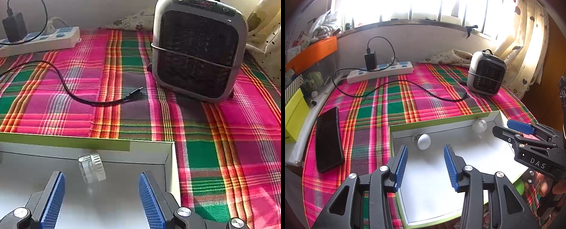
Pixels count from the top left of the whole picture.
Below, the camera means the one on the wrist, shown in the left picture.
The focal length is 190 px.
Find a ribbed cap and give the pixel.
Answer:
(92, 168)

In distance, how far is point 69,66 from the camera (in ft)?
0.992

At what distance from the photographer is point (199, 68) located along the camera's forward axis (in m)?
0.219

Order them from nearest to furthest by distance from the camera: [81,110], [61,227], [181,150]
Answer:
[61,227] < [181,150] < [81,110]

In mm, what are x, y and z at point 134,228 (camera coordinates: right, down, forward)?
(-1, 91, 132)

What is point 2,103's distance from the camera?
227mm

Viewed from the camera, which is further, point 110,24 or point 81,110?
point 110,24

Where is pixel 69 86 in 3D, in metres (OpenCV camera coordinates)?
(-0.103, -0.042, 0.260)

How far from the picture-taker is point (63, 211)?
13.5cm

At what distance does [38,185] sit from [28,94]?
15.1cm

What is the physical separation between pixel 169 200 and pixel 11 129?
20.5 cm

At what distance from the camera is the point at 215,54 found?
0.201 meters

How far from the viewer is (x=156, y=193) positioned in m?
0.093

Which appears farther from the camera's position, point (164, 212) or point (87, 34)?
point (87, 34)

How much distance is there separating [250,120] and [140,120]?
162 mm

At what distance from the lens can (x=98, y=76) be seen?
283mm

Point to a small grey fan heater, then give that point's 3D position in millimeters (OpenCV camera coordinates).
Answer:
(196, 48), at (68, -77, 207)

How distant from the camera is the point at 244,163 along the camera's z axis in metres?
0.188

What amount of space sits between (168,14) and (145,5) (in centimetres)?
30.5
